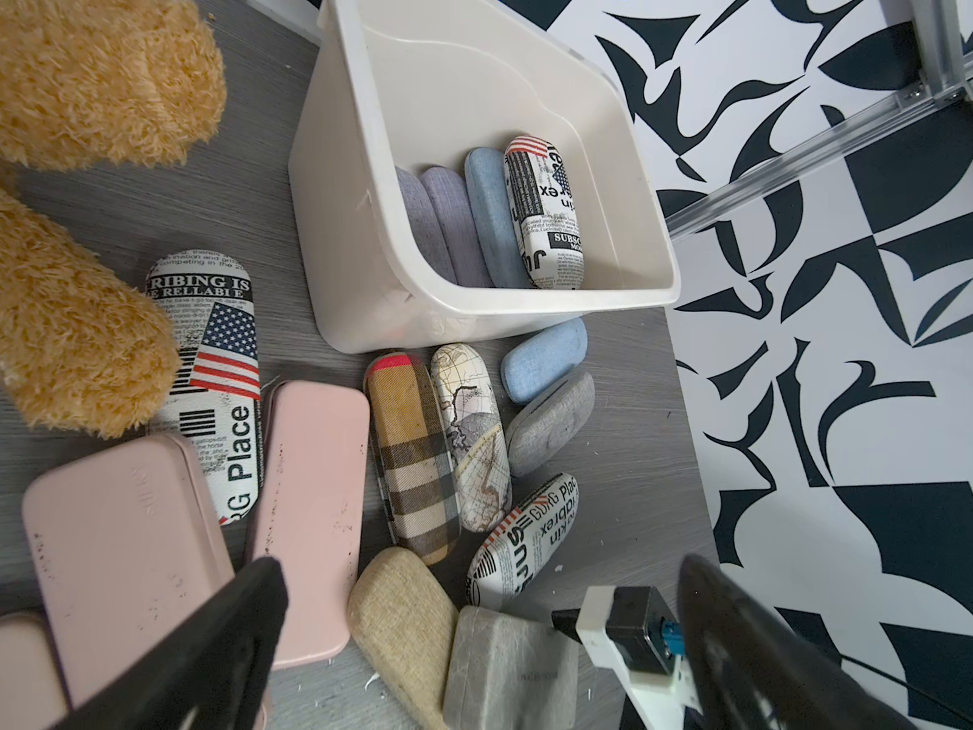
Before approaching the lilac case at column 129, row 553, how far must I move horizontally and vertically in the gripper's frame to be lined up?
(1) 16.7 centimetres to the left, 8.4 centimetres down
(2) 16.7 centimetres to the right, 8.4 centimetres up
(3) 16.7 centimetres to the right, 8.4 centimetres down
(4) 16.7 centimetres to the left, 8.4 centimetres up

1

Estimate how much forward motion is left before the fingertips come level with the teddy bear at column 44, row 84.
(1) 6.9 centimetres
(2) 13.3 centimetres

2

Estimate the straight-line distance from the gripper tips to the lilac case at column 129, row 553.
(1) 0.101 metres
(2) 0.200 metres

2

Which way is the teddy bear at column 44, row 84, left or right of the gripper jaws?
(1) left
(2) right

1

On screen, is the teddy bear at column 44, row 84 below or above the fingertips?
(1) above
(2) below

1

